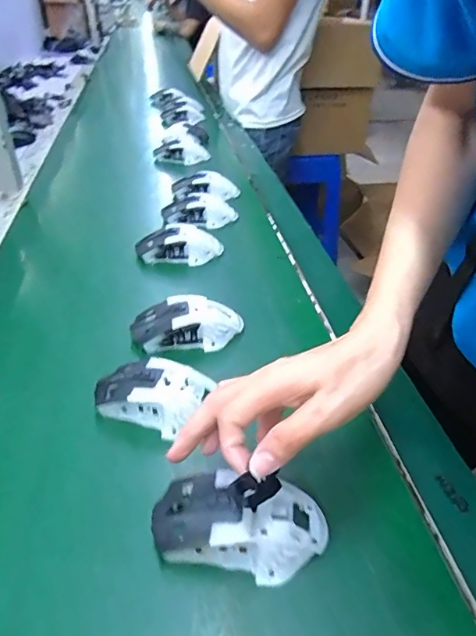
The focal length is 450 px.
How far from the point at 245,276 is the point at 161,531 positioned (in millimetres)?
385

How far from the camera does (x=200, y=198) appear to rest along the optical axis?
694mm

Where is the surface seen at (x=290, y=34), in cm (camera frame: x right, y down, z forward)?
(12.4, -66.5, 106.0)

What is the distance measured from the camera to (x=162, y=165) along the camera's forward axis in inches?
36.47

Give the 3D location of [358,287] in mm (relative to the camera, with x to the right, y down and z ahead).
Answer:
(526, -131, 1968)

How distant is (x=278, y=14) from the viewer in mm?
1004

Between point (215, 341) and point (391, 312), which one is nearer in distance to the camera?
point (391, 312)

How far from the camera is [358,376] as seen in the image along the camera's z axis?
0.27 metres

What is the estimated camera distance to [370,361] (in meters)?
0.27

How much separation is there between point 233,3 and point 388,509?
1.07 meters

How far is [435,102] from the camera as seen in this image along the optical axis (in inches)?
12.96

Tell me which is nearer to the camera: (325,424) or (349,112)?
(325,424)

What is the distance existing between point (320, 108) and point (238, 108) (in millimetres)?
424

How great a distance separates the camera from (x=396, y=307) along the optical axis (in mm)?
290

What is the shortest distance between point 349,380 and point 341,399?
14mm

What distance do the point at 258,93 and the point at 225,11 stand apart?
0.19 metres

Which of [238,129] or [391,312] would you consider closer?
[391,312]

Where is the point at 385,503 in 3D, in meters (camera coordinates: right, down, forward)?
(0.118, 0.148, 0.361)

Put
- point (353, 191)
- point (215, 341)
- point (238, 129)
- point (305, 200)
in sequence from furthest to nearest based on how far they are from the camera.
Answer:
1. point (353, 191)
2. point (305, 200)
3. point (238, 129)
4. point (215, 341)

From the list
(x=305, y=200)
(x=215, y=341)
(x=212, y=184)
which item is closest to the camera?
(x=215, y=341)

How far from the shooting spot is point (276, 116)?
116.8 centimetres

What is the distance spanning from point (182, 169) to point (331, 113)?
2.635 ft

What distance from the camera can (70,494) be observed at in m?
0.49
